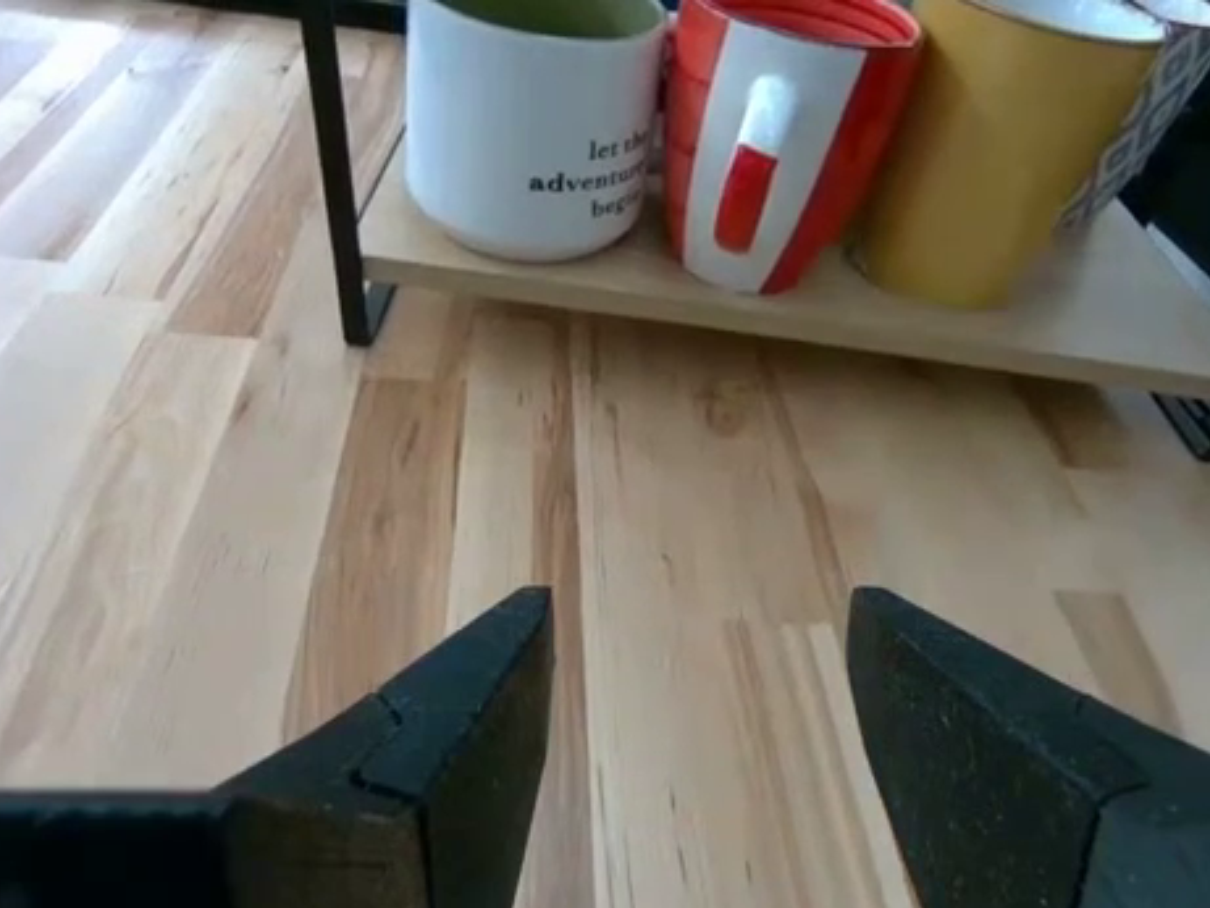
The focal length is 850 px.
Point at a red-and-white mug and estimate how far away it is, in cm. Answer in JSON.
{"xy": [791, 66], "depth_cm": 27.8}
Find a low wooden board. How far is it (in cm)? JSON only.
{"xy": [1111, 326], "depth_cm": 39.0}
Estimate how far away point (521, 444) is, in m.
0.338
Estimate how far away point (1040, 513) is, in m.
0.359
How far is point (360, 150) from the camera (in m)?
0.489
